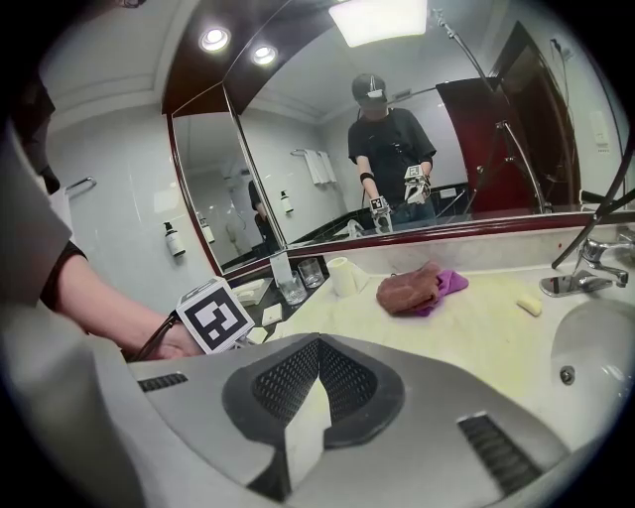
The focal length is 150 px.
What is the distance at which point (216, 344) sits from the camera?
126 millimetres

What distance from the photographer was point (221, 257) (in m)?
1.668

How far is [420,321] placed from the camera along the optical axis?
0.254m

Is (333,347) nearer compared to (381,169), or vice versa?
(333,347)

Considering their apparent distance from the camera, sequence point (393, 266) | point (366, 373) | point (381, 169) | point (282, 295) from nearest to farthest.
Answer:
point (366, 373) → point (393, 266) → point (282, 295) → point (381, 169)

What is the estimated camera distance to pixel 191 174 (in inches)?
53.69

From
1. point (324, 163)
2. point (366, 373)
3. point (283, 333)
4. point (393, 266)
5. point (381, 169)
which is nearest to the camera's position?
point (366, 373)

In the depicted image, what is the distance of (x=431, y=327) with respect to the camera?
0.230 meters

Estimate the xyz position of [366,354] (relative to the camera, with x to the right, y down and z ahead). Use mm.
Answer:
(26, 54, 72)

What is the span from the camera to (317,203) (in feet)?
4.705

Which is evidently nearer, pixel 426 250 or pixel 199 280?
pixel 426 250

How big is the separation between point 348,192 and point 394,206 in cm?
100.4

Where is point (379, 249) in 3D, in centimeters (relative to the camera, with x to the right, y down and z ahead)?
(17.9, -2.2, 42.8)

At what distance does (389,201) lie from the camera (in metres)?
0.933

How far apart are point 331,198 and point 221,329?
169.7cm

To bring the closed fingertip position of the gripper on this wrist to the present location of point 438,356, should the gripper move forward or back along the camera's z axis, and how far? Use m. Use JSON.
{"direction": "forward", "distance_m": 0.070}

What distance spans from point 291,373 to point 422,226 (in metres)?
0.433

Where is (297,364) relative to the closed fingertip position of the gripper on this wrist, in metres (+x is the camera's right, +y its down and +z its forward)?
(-0.006, 0.010, -0.031)

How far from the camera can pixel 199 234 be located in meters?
0.644

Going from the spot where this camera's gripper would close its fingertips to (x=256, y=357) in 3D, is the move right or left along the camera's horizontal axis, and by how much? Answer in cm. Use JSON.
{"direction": "left", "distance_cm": 2.7}

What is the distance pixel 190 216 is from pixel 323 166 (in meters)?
1.359

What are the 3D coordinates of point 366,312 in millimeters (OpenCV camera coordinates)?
(115, 135, 345)

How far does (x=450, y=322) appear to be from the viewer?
0.712ft

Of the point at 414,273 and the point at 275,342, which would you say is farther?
the point at 414,273

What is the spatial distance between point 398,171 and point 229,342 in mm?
1115

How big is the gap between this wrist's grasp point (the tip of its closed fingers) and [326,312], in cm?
30.8

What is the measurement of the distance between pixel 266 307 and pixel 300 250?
0.265 metres
